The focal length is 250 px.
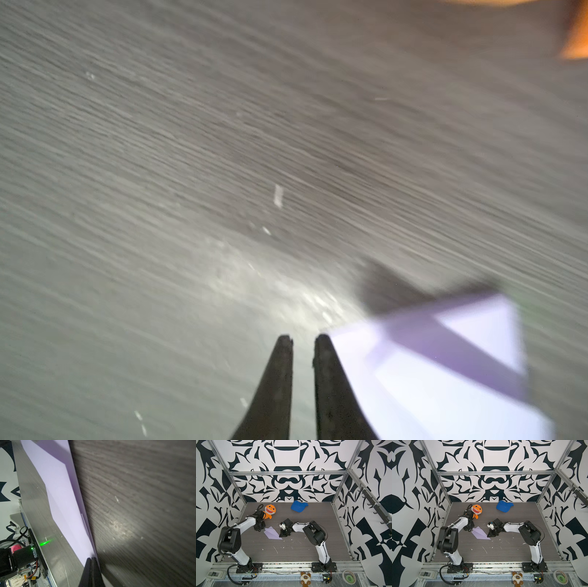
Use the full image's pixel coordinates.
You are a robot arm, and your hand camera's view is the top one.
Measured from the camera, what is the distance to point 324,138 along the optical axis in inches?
4.55

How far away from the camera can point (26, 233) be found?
5.45 inches

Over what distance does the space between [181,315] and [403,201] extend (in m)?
0.13

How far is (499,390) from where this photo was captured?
0.458 feet

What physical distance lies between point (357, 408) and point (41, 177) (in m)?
0.17

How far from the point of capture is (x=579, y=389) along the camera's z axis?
136 millimetres

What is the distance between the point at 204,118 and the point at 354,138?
0.237ft

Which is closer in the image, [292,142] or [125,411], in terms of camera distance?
[292,142]

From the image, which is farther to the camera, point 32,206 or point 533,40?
point 32,206

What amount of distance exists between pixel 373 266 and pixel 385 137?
2.40 inches

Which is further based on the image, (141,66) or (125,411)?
(125,411)

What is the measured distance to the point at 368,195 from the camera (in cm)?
12.0

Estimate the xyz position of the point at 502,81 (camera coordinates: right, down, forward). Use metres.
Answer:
(0.093, -0.058, 0.105)

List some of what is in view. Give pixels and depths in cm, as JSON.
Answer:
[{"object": "paper", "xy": [437, 381], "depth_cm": 14.0}]

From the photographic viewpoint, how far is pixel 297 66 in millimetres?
109

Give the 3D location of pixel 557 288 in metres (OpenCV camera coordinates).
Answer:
(0.136, 0.033, 0.124)

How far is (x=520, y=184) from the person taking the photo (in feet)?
0.37

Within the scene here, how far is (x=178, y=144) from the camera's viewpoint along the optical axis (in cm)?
12.1
